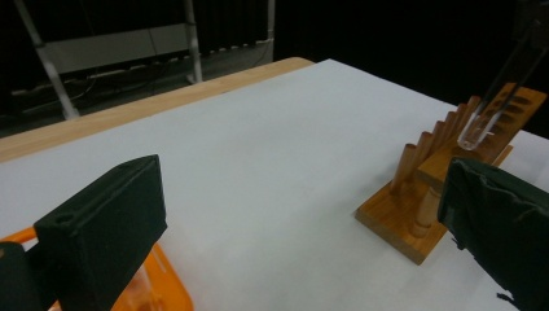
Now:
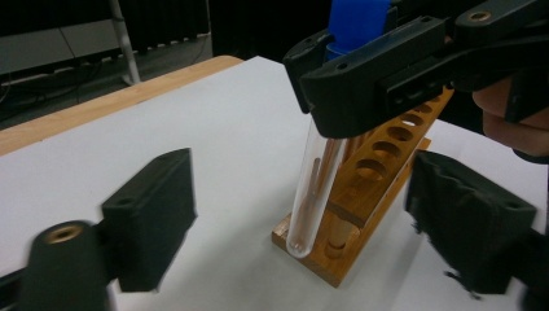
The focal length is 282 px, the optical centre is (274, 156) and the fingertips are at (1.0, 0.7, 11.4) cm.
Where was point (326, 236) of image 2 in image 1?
[412, 216]
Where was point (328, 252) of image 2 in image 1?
[413, 230]
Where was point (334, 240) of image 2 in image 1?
[421, 220]
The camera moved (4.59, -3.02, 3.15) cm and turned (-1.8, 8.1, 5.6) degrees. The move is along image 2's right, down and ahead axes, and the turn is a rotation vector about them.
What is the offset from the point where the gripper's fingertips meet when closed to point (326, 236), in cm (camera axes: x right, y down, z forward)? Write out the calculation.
In image 1: (412, 216)
Lens distortion: small
With the camera's turn undone = (412, 216) rotated by (1.8, -8.1, -5.6) degrees = (369, 193)
Parallax in x = 369 - 326 = 43 px
Pixels from centre = 369 - 274 = 95 px
Depth = (focal length · move right - pixels from centre · move ahead) / parallax = (282 · 4.59 - 95 · 3.15) / 43 = (1294.38 - 299.25) / 43 = 995.13 / 43 = 23.1 cm
Right of the camera = (x - centre x) · depth / focal length = (326 - 274) · 23.1 / 282 = 4.3 cm
Down from the camera = (y - centre y) · depth / focal length = (236 - 156) · 23.1 / 282 = 6.6 cm
Offset = (right, down, depth) - fingertips = (4.3, 6.6, 23.1) - (1.0, 0.7, 11.4) = (3.3, 5.9, 11.7) cm
Would closing now pinch that exact spot? no
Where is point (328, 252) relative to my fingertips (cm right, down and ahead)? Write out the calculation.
In image 1: (413, 230)
Lens distortion: small
With the camera's turn undone = (413, 230) rotated by (1.8, -8.1, -5.6) degrees = (371, 206)
Parallax in y = 206 - 252 = -46 px
Pixels from centre = 206 - 156 = 50 px
Depth = (focal length · move down - pixels from centre · move ahead) / parallax = (282 · (-3.02) - 50 · 3.15) / (-46) = (-851.64 - 157.5) / (-46) = -1009.14 / (-46) = 21.9 cm
Right of the camera = (x - centre x) · depth / focal length = (328 - 274) · 21.9 / 282 = 4.2 cm
Down from the camera = (y - centre y) · depth / focal length = (252 - 156) · 21.9 / 282 = 7.5 cm
Offset = (right, down, depth) - fingertips = (4.2, 7.5, 21.9) - (1.0, 0.7, 11.4) = (3.2, 6.8, 10.5) cm
Would closing now pinch that exact spot? no
